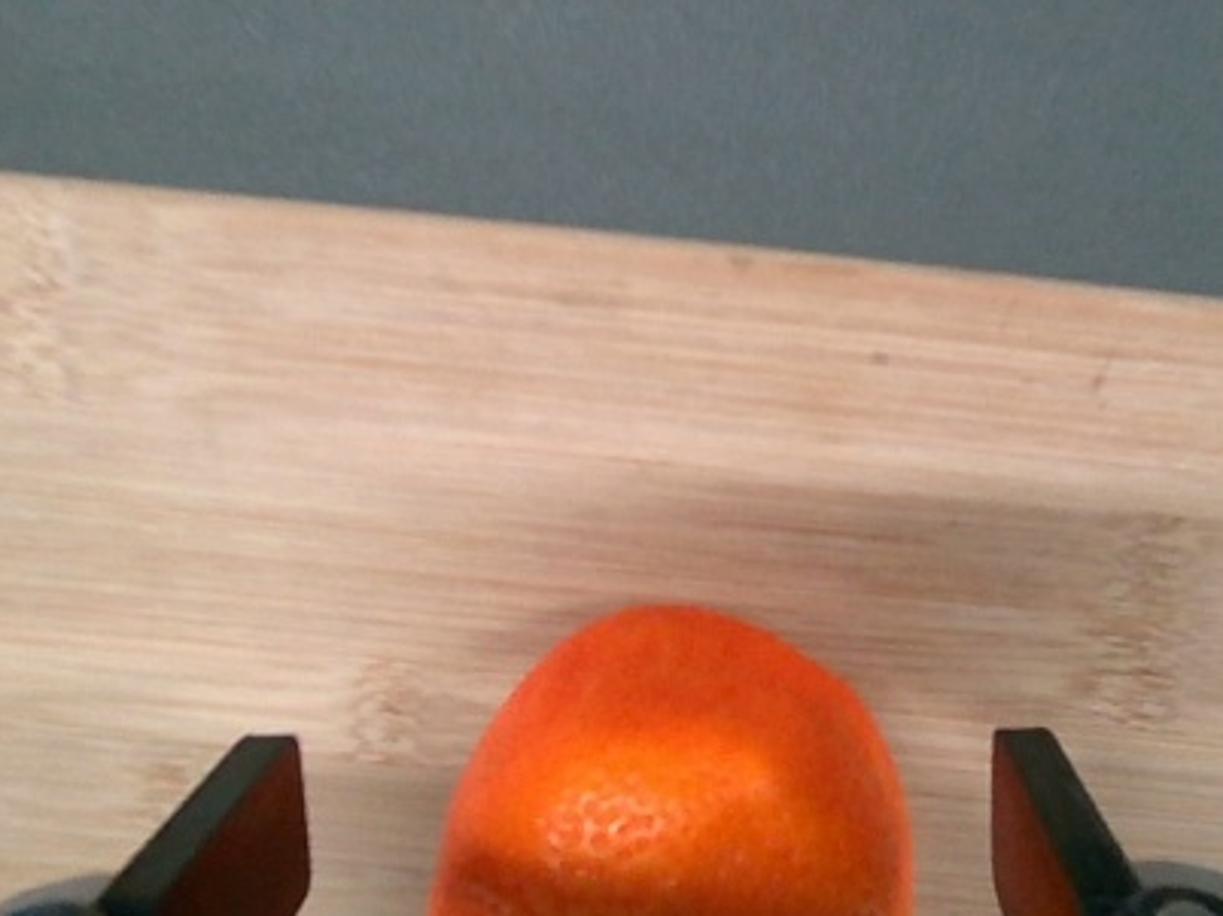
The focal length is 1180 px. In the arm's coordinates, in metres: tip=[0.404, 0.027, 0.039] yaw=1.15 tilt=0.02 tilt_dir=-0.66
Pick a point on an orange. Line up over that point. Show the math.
Orange: pixel (673, 884)
Where the gripper would land: (653, 809)
Error right in the image: about 0.005 m
Error up in the image: about 0.002 m
Image right, in the arm's axes = (cos(yaw), sin(yaw)) = (cos(1.15), sin(1.15)) = (0.408, 0.913)
Image up, in the arm's axes = (-sin(yaw), cos(yaw)) = (-0.913, 0.408)
Move = error right * image right + error up * image up = 0.005 * (0.408, 0.913) + 0.002 * (-0.913, 0.408) = (0.000, 0.005) m
Goal = tip + move = (0.404, 0.027) + (0.000, 0.005) = (0.404, 0.032) m
Distance to move = sqrt(0.000^2 + 0.005^2) = 0.005 m
Lined up before the move (within 0.02 m)? 0.005 < 0.02, so yes
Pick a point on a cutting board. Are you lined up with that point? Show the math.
Cutting board: pixel (132, 479)
Where the gripper would land: (653, 809)
Error right in the image: about -0.087 m
Error up in the image: about 0.041 m
Image right, in the arm's axes = (cos(yaw), sin(yaw)) = (cos(1.15), sin(1.15)) = (0.408, 0.913)
Image up, in the arm's axes = (-sin(yaw), cos(yaw)) = (-0.913, 0.408)
Move = error right * image right + error up * image up = -0.087 * (0.408, 0.913) + 0.041 * (-0.913, 0.408) = (-0.073, -0.063) m
Goal = tip + move = (0.404, 0.027) + (-0.073, -0.063) = (0.331, -0.036) m
Distance to move = sqrt((-0.073)^2 + (-0.063)^2) = 0.096 m
Lined up (within 0.02 m)? 0.096 >= 0.02, so no
